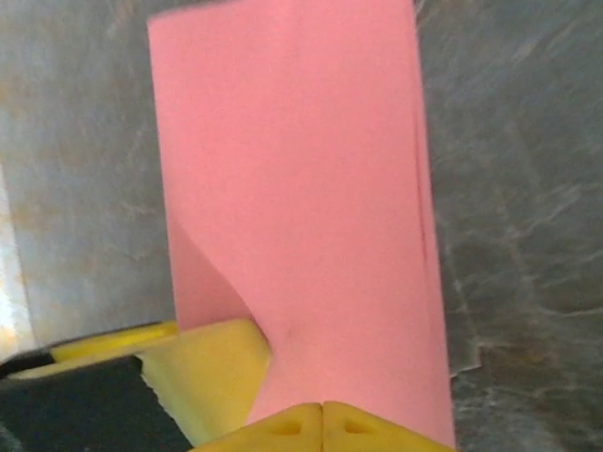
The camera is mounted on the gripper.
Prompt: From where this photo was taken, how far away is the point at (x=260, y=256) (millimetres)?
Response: It's about 151 mm away.

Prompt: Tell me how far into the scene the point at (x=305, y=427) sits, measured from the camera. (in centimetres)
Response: Its depth is about 7.9 cm.

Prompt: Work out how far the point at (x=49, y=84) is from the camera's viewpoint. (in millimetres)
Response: Its depth is about 319 mm.

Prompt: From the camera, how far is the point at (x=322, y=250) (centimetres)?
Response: It's 12.8 cm away.

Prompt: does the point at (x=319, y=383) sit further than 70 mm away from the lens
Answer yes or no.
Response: yes

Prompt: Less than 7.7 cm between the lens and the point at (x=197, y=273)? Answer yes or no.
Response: no

